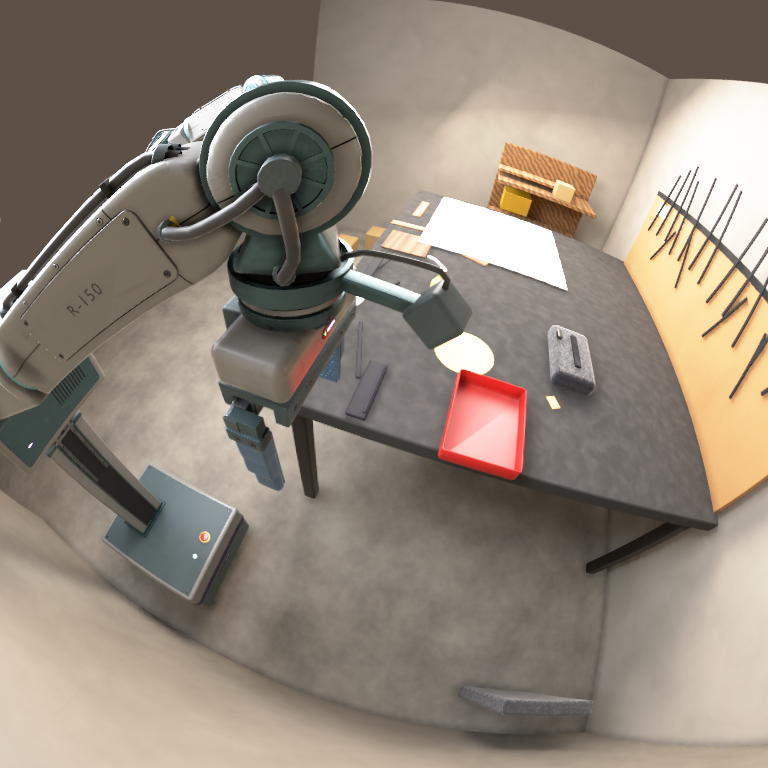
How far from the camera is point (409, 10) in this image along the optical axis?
66.13 inches

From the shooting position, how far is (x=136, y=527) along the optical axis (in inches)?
41.26

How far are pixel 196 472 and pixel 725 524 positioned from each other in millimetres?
2394

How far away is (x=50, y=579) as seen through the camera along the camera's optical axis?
58.2 cm

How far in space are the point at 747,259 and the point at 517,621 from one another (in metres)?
2.00

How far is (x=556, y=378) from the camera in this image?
1.08 metres

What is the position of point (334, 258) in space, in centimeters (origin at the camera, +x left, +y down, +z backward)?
(2.3, -5.9, -15.7)

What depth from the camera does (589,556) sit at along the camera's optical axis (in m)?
1.51

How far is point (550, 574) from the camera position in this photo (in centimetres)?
144.6

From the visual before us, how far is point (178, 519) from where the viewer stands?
118.4cm

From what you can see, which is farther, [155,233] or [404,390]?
[404,390]

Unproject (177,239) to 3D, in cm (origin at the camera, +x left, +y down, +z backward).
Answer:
(8.7, -6.1, -12.2)

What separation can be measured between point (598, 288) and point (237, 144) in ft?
6.84

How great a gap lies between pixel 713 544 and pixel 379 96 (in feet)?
12.22

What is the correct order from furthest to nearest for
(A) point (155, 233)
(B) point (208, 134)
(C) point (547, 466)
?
(C) point (547, 466), (A) point (155, 233), (B) point (208, 134)

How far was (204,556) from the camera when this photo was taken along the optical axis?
111.3 cm

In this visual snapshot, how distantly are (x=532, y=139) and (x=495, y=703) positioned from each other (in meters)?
3.55

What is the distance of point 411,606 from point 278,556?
2.066 ft

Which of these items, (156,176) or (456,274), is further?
(456,274)

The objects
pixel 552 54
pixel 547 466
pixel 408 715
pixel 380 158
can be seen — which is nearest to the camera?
pixel 547 466

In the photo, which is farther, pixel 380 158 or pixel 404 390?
pixel 380 158

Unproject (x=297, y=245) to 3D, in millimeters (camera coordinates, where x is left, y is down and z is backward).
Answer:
(34, -54, -126)

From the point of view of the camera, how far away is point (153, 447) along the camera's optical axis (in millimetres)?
1630
